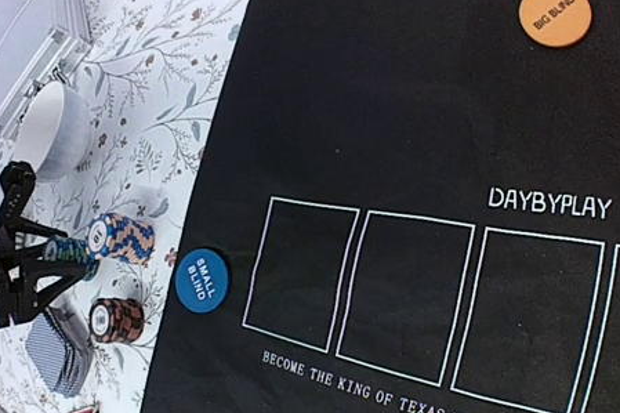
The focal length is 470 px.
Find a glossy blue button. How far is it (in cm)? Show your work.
Pixel: (202, 274)
Opposite edges: (202, 249), (202, 312)
Apparent size = 312 - 249 = 63 px
Real size ≈ 4.9 cm
Distance = focal length × real size / apparent size = 470 × 4.9 / 63 = 36.6 cm
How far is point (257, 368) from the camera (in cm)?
32.1
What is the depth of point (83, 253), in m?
0.441
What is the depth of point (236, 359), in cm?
33.1
